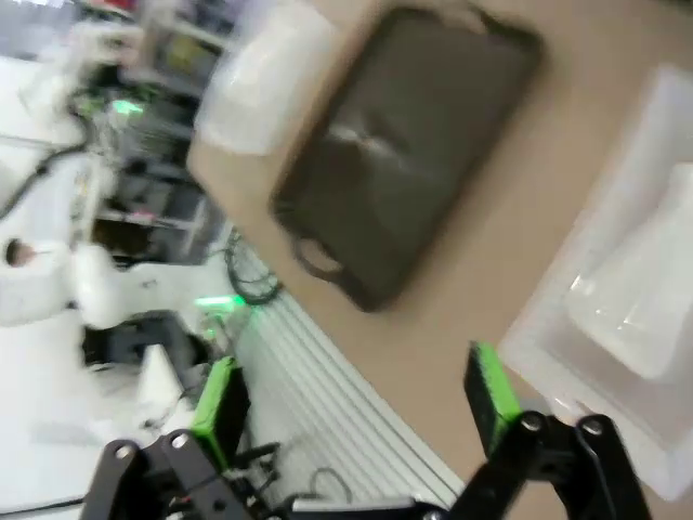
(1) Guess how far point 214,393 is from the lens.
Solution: 11.7 centimeters
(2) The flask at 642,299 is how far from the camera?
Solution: 28.4 centimeters
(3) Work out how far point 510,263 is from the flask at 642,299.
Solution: 14.2 centimeters
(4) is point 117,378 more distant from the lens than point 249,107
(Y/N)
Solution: Y
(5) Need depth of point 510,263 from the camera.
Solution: 37.9 centimeters
